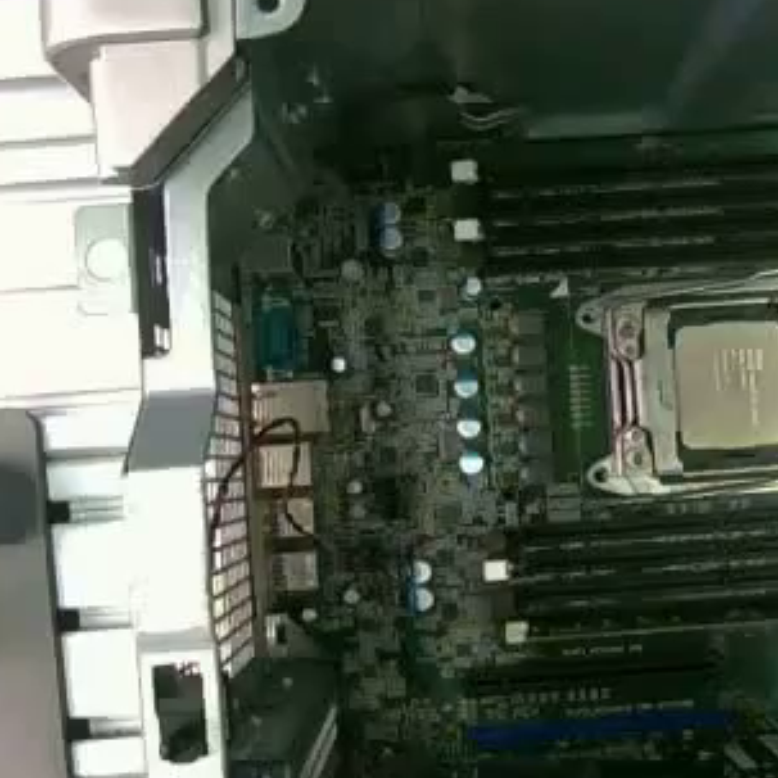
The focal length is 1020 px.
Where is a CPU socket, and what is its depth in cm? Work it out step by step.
Pixel: (725, 371)
Endpoints: (717, 281), (727, 488)
Span in the image = √((727 - 717)² + (488 - 281)²) = 207 px
Actual span ≈ 7.3 cm
Distance from the camera = focal length × actual span / span in the image = 1020 × 7.3 / 207 = 36.0 cm
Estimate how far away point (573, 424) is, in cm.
35.7
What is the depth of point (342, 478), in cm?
35.4
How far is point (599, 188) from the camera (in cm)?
36.0
